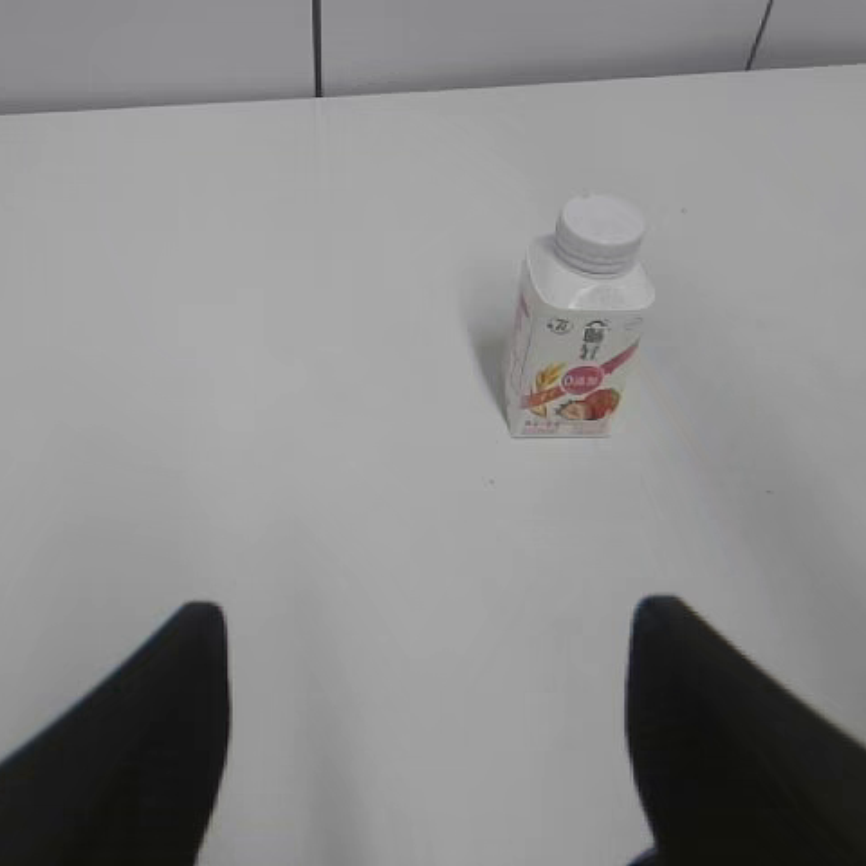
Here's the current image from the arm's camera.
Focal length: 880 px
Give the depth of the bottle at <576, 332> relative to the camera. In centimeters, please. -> 39.3 cm
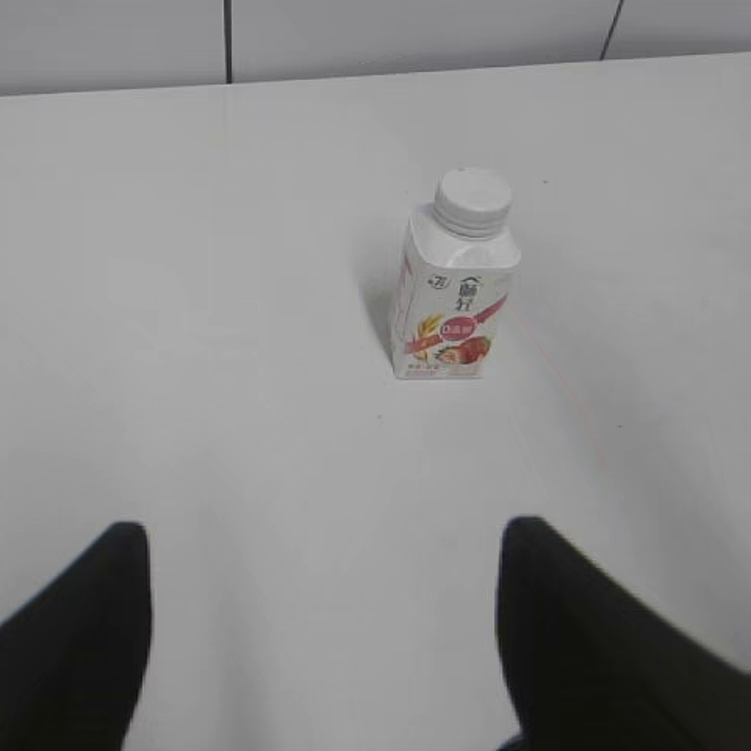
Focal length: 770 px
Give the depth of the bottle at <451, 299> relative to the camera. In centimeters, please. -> 39.9 cm
